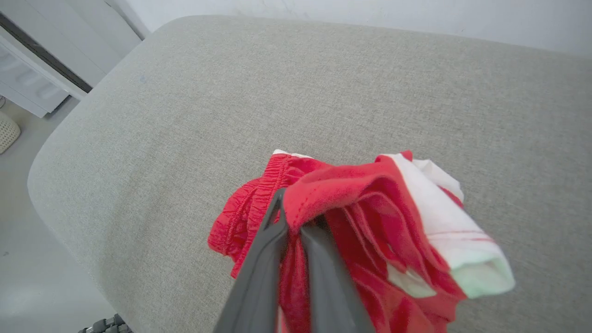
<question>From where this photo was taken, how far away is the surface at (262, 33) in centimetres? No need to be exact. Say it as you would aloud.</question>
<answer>thirty-nine centimetres</answer>
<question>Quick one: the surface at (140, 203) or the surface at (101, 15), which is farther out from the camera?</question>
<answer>the surface at (101, 15)</answer>
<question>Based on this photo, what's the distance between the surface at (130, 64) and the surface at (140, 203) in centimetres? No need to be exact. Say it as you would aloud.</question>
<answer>thirty-eight centimetres</answer>
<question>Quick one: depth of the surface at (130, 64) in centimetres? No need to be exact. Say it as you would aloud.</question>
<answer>forty-seven centimetres</answer>
